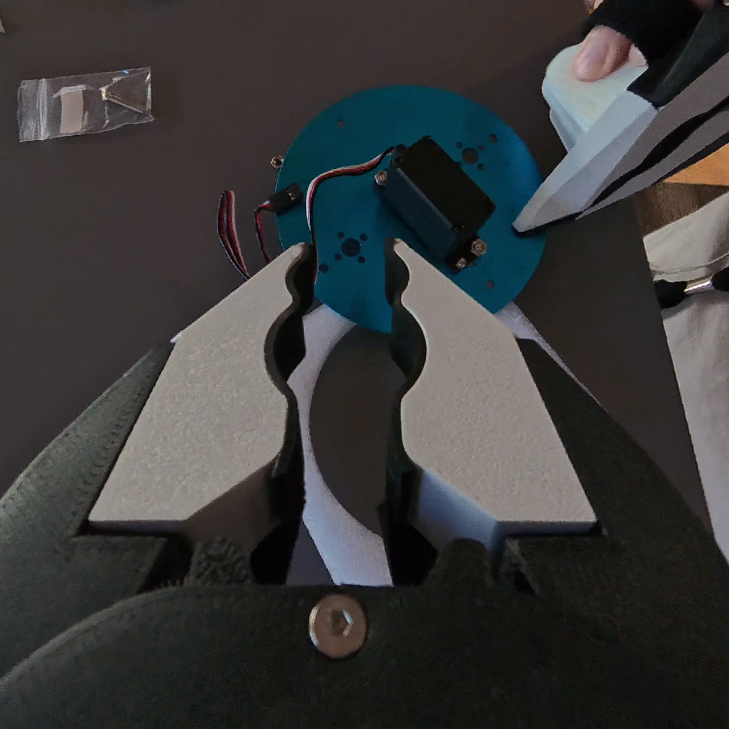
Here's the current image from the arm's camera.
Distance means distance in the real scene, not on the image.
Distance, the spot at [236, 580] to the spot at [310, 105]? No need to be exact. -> ~24 centimetres
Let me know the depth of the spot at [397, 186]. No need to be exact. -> About 18 centimetres.
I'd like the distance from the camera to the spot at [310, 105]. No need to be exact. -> It's roughly 24 centimetres from the lens.
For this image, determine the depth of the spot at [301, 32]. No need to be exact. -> Around 25 centimetres.
